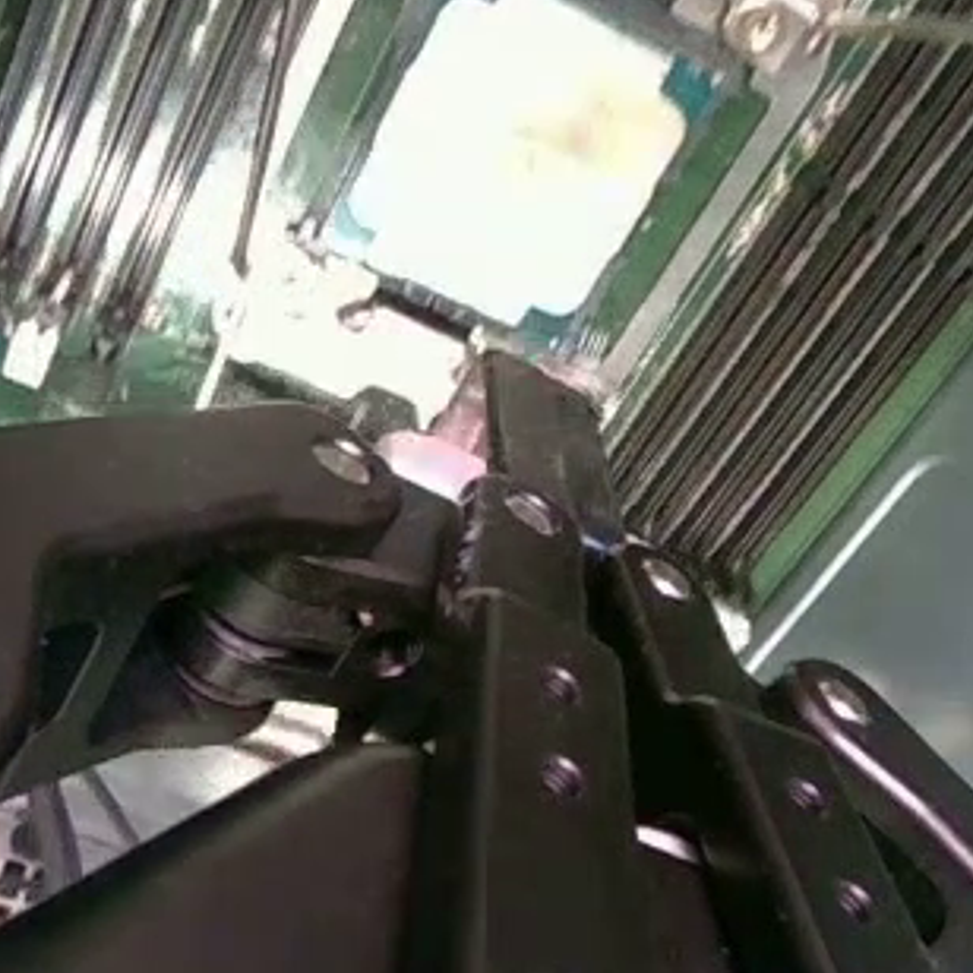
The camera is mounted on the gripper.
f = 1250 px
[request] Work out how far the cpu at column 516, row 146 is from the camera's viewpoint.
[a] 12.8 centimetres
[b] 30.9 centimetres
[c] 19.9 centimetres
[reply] c
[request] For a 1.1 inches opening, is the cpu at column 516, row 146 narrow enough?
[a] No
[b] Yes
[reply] a
